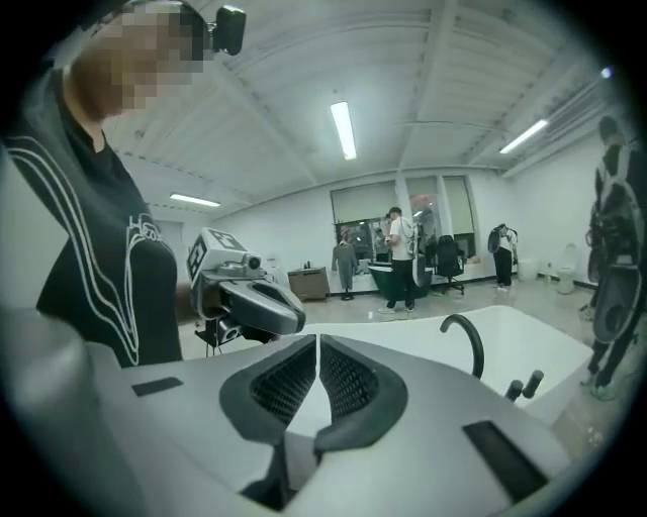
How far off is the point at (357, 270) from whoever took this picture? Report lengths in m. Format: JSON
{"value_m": 3.33}
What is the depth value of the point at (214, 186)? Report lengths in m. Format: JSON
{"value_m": 2.60}
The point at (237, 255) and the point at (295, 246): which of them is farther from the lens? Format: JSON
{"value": "point at (295, 246)"}
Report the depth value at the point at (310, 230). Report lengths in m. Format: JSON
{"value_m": 3.53}
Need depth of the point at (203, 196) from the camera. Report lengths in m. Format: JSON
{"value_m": 2.64}
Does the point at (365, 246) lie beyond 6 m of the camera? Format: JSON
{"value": false}
